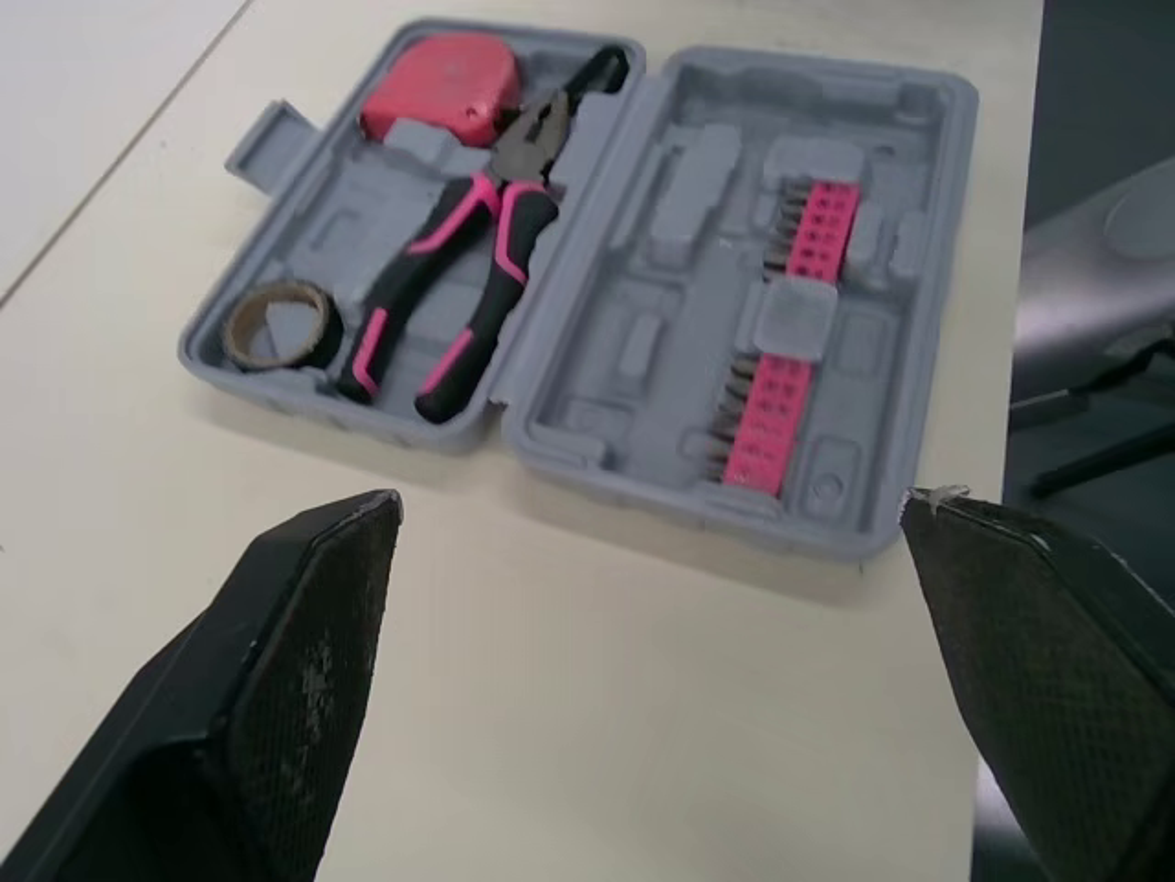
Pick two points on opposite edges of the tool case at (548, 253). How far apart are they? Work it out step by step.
True size ≈ 24.2 cm
Edge pixels: (271, 203), (939, 325)
Apparent size = √((939 - 271)² + (325 - 203)²) = 679 px
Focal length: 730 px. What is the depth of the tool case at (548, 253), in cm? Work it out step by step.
Distance from the camera = focal length · true size / apparent size = 730 · 24.2 / 679 = 26.0 cm
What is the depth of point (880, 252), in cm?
24.2
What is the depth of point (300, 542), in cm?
7.4
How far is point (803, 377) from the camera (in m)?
0.218
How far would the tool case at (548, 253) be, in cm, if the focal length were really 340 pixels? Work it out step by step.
Distance from the camera = focal length · true size / apparent size = 340 · 24.2 / 679 = 12.1 cm
